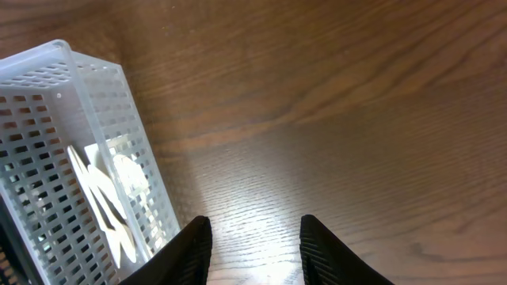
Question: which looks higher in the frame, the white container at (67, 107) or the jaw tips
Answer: The white container at (67, 107)

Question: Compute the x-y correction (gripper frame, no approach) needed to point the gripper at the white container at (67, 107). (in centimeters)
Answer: Left by 22.7 centimetres, then down by 2.1 centimetres

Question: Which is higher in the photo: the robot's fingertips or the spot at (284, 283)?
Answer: The robot's fingertips

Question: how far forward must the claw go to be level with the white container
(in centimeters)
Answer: Around 22.9 centimetres

